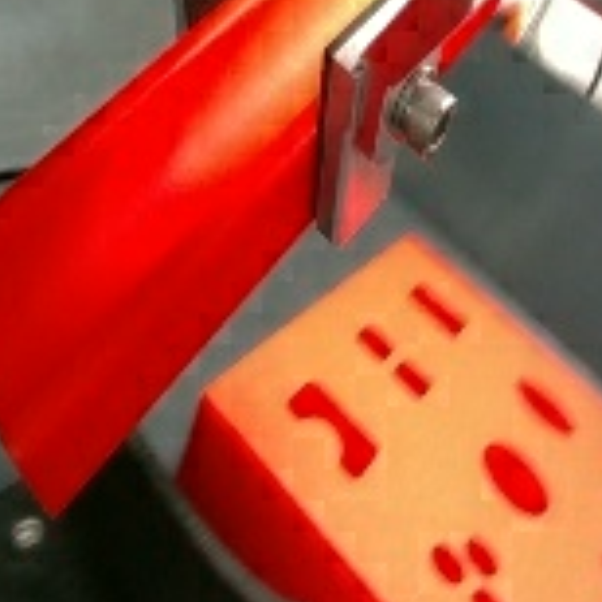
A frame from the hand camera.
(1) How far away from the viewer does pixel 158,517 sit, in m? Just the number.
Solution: 0.223
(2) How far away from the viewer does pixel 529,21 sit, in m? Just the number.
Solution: 0.591
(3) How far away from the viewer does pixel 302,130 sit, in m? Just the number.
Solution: 0.119
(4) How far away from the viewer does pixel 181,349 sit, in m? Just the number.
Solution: 0.115
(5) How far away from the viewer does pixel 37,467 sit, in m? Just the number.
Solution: 0.094
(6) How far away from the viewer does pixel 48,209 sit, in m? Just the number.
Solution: 0.097
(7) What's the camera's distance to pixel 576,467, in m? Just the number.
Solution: 0.351
